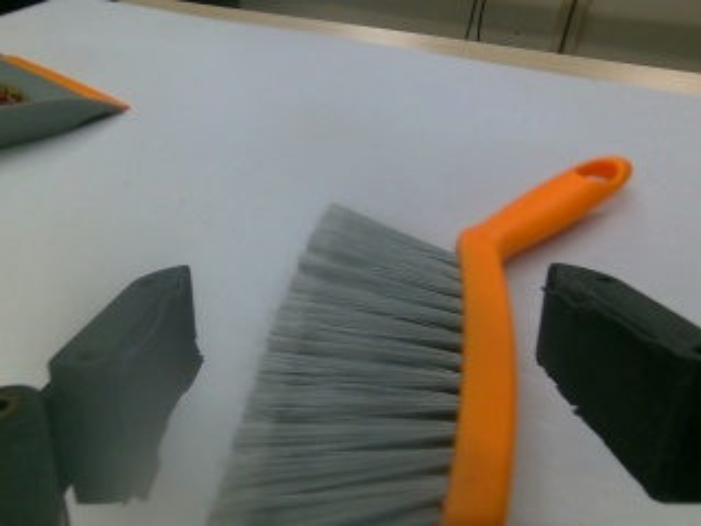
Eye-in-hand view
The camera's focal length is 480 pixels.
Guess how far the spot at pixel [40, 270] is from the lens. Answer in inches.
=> 7.9 inches
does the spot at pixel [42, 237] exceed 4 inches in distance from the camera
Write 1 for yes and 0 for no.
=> 1
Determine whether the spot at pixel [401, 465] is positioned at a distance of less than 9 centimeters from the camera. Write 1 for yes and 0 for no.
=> 0
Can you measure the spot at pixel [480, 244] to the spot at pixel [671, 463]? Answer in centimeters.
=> 13.5 centimeters
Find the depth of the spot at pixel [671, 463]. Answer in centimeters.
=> 6.8 centimeters
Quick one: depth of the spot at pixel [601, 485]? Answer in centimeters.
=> 13.7 centimeters
